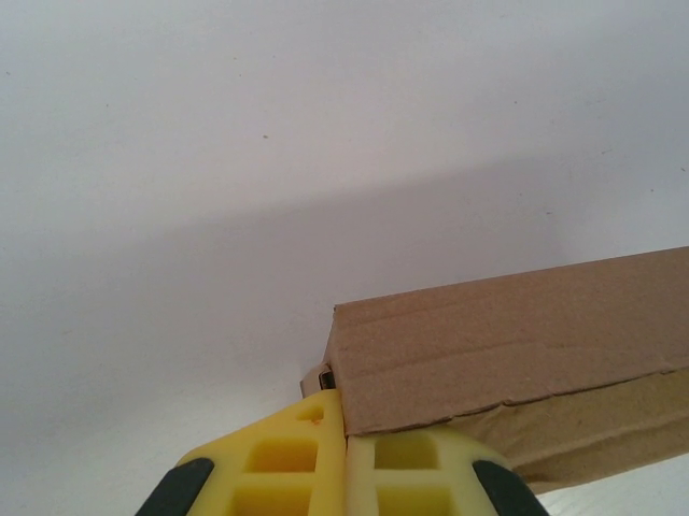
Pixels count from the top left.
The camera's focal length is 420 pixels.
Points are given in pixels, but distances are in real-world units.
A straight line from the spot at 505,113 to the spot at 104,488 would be 26.3 centimetres long.
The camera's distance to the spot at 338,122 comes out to 22.0 centimetres.
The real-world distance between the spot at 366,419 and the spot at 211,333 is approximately 12.7 centimetres.
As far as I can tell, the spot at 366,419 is 7.6 centimetres from the camera.
